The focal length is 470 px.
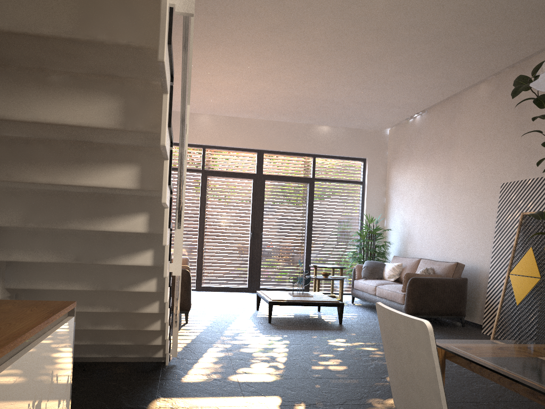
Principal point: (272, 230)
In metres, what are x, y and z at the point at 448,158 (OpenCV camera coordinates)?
(2.87, -1.16, 7.66)

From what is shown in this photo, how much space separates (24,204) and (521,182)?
5779 millimetres

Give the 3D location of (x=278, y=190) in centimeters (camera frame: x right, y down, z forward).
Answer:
(12, -82, 975)

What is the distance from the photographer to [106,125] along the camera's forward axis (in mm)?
1544

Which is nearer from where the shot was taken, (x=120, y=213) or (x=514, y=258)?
(x=120, y=213)

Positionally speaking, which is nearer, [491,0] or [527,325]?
[491,0]

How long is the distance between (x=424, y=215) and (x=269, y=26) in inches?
183

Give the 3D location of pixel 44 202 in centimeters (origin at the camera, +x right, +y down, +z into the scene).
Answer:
(-99, -12, 206)

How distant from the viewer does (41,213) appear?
6.74 feet

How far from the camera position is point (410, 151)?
29.6ft

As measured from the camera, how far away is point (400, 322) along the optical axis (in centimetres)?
154

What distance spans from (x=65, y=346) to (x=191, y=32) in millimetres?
1595

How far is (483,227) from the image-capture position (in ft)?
22.0

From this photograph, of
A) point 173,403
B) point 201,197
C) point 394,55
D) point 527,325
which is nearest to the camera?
point 173,403

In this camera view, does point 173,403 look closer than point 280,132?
Yes

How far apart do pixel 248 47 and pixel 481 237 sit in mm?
4139

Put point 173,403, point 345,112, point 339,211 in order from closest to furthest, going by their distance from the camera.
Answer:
1. point 173,403
2. point 345,112
3. point 339,211

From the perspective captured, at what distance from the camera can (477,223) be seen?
683 cm

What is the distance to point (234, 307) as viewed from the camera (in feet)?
24.5

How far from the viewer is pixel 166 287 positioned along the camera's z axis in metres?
2.68

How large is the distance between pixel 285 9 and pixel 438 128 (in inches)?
169

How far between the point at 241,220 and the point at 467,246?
440 centimetres

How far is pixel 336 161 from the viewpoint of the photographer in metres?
9.99
